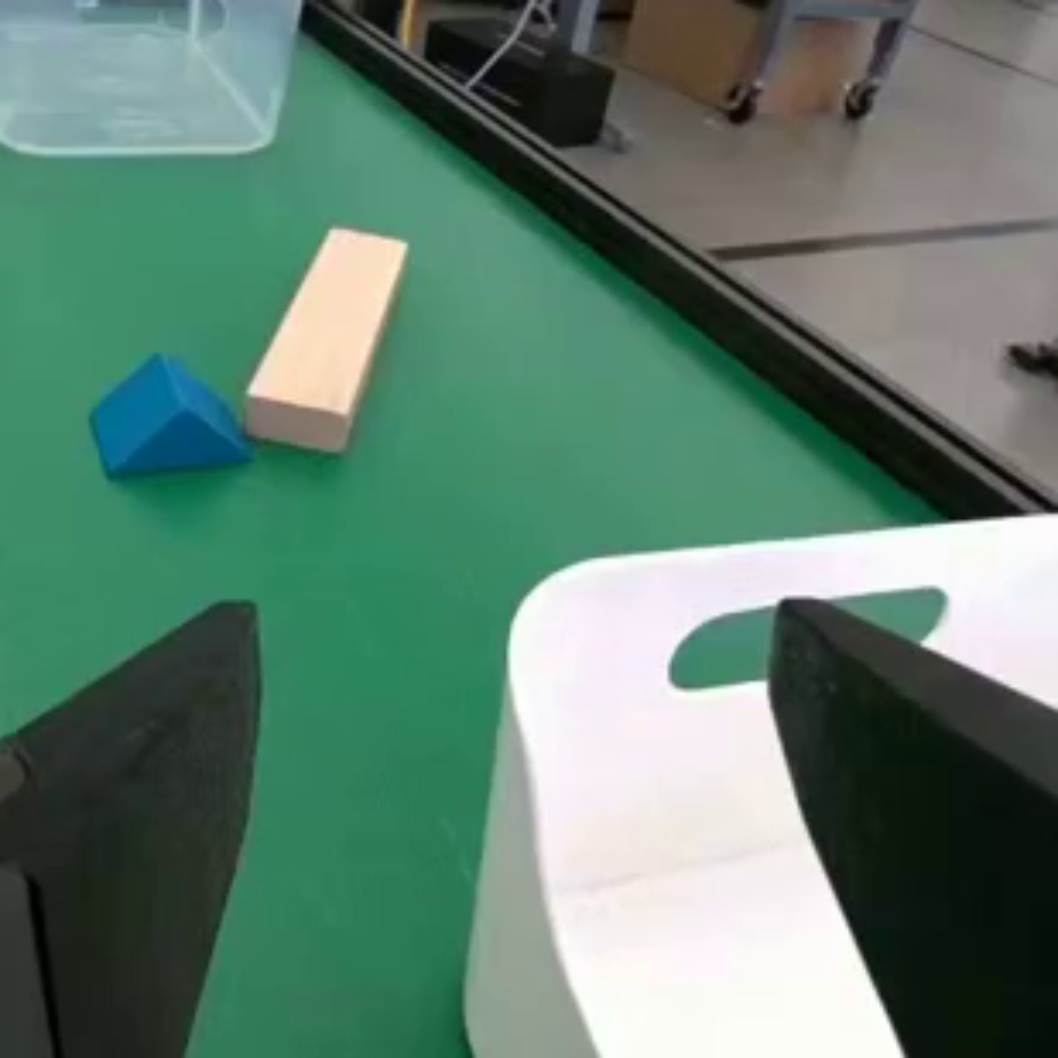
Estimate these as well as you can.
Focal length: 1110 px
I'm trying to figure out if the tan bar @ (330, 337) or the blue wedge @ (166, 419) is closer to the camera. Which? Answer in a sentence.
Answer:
Comparing the tan bar @ (330, 337) and the blue wedge @ (166, 419), the smaller distance from the camera belongs to the blue wedge.
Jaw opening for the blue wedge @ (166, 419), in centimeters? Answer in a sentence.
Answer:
Width-wise, the blue wedge @ (166, 419) comes in at 3.8 cm.
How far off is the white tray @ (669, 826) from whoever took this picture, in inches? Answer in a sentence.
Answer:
From where the picture was taken, the white tray @ (669, 826) is about 8.3 in away.
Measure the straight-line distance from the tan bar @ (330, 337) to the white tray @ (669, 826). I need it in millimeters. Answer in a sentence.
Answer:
The vector from the tan bar @ (330, 337) to the white tray @ (669, 826) has a length of 183 mm.
